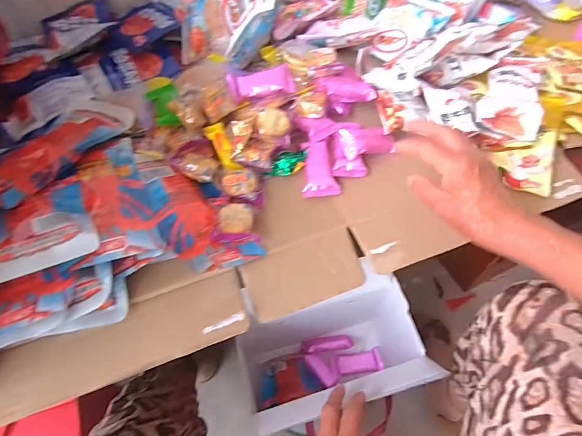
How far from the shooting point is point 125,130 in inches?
19.94

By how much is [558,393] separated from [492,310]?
9.7 cm

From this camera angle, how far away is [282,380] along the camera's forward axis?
27.86 inches

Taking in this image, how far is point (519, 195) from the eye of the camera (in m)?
0.49

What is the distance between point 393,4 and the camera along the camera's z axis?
62.8cm

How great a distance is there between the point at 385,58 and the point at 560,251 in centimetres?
42.6

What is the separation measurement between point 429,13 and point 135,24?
1.523ft

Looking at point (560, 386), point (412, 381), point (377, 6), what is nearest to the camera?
point (560, 386)

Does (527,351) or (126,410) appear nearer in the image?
(527,351)

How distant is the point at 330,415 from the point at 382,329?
34.9cm

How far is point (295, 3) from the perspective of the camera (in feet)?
2.07

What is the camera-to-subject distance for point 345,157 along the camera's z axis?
494 mm

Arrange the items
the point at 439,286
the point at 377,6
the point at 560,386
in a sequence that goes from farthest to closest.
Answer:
the point at 439,286 > the point at 377,6 > the point at 560,386

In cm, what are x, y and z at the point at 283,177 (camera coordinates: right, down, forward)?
(-1.0, -5.3, 50.1)

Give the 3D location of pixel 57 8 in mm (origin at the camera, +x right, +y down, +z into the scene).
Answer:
(-382, -344, 635)

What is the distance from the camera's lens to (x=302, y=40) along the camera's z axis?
58.9cm

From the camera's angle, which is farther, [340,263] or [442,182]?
[340,263]

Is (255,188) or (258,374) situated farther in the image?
(258,374)

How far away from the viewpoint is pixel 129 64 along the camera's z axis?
1.930 ft

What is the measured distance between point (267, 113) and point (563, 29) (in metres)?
0.57

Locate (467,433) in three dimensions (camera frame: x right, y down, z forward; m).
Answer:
(0.212, 0.259, 0.463)

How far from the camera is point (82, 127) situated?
1.587ft

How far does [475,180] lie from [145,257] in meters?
0.34
